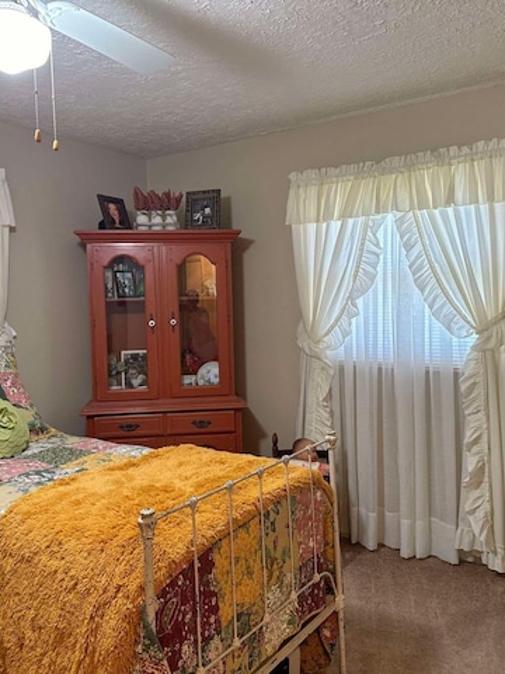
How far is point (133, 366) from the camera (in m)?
3.555
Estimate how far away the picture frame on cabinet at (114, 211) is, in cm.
361.7
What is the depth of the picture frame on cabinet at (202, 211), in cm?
371.3
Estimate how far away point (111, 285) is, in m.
3.520
